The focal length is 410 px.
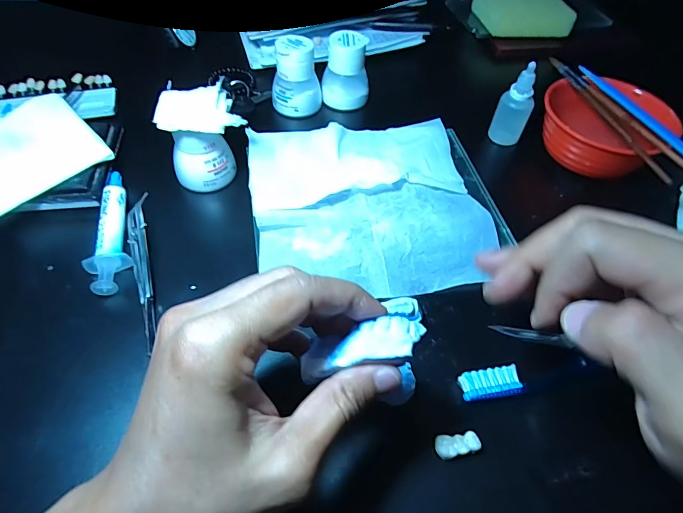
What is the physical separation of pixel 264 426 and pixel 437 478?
0.403 feet

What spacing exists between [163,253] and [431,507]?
0.265 m

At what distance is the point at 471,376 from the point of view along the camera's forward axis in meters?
0.255

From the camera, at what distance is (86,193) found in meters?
0.321

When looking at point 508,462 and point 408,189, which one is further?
point 408,189

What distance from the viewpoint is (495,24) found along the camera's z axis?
509 mm

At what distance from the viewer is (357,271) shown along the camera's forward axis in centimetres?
29.9

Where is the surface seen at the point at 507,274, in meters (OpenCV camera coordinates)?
(0.081, 0.009, 0.202)

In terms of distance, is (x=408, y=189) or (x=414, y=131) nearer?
(x=408, y=189)

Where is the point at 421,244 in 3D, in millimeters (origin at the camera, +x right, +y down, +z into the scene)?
(60, -9, 310)

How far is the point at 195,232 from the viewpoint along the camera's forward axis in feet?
1.183

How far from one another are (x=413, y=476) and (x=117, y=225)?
0.265 metres

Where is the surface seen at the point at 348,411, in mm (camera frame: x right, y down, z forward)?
(3, 65, 174)

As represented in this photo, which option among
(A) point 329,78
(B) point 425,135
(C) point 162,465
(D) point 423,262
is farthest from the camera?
(A) point 329,78

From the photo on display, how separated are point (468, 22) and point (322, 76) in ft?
0.829

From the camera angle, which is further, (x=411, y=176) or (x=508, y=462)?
(x=411, y=176)

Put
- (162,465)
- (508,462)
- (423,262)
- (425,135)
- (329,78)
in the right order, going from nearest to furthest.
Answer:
(162,465), (508,462), (423,262), (425,135), (329,78)

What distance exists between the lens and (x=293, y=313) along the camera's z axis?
0.162 metres

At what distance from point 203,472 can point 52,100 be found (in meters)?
0.364

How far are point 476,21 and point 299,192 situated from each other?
384 millimetres

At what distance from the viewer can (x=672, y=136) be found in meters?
0.338

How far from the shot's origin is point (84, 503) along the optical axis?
0.502 ft

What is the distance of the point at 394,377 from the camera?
0.604 ft
